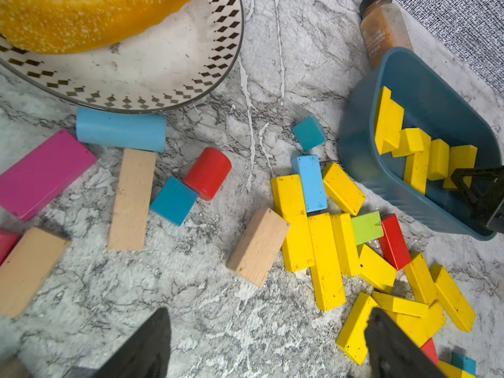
In the camera image, which one lacks the other on its right side: the yellow cube @ 439,147 or the short yellow block @ 342,189? -> the yellow cube
To pass between the short yellow block @ 342,189 and the yellow cube @ 439,147 without going around either, which side of the short yellow block @ 342,189 should the fingers skim past, right or left? -> right
Which vertical line of a 3x3 composition grid lies farther from the blue tub @ 437,112: left or right? -> left
